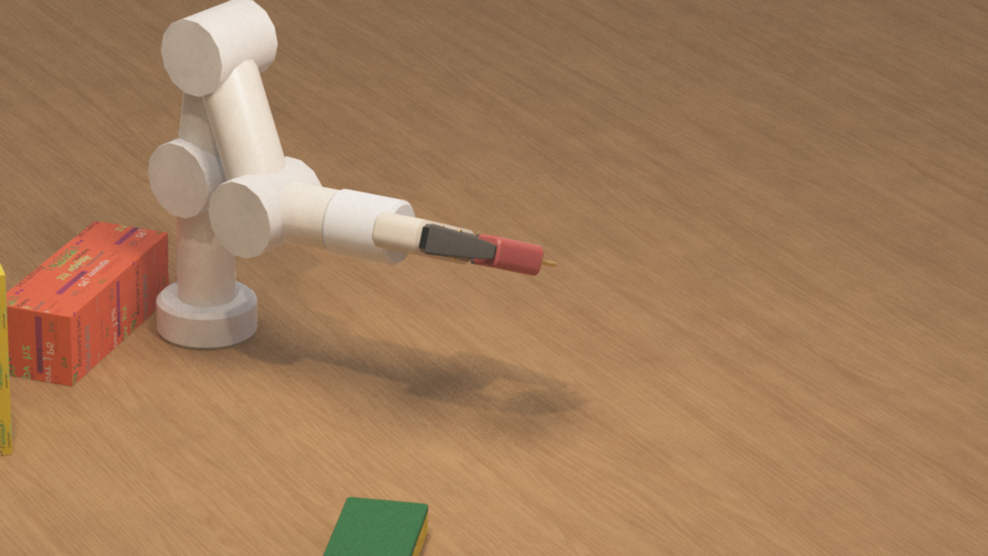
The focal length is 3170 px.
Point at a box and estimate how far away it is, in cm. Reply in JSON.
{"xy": [85, 301], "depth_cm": 275.5}
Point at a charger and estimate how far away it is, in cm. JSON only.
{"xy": [514, 256], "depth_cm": 260.2}
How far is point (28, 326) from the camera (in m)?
2.744
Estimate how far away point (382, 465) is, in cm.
263.1
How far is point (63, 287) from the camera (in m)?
2.782
